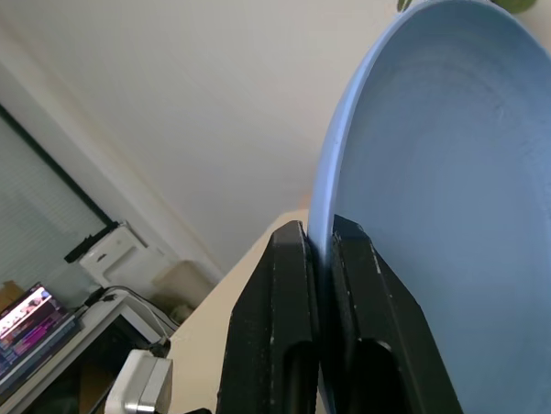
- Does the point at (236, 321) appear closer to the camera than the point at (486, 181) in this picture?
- Yes.
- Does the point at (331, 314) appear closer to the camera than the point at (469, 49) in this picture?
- Yes.
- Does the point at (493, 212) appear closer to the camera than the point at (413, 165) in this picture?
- No.
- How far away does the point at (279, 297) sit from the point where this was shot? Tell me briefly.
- Close to 6.5 centimeters.
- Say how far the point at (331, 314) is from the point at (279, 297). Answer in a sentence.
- The distance is about 1.3 centimeters.
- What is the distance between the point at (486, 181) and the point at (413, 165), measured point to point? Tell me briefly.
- ~5.0 centimeters
